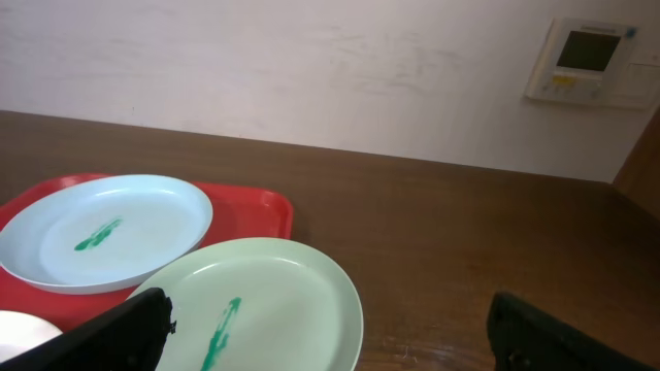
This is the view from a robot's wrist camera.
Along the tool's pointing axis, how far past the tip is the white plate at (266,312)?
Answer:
I'd say 13.6 cm.
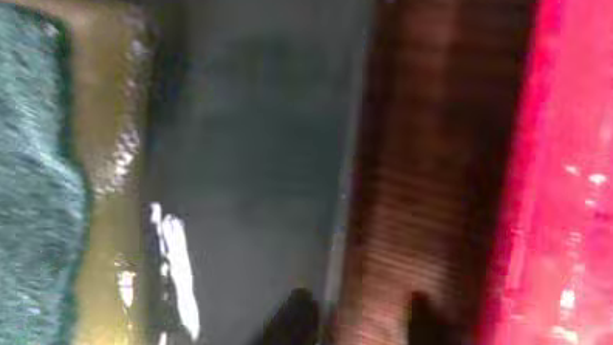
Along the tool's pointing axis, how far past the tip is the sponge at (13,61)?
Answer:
I'd say 2.7 cm.
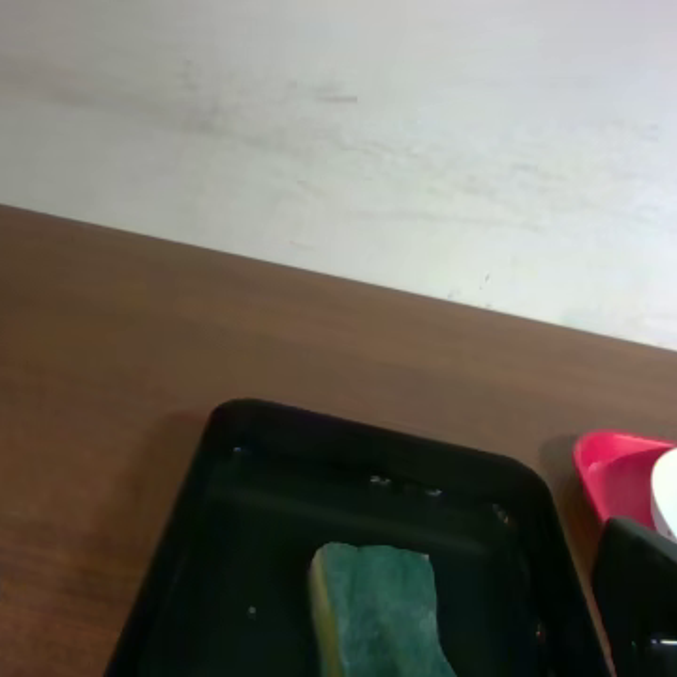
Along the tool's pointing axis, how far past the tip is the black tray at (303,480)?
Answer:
I'd say 21.2 cm.
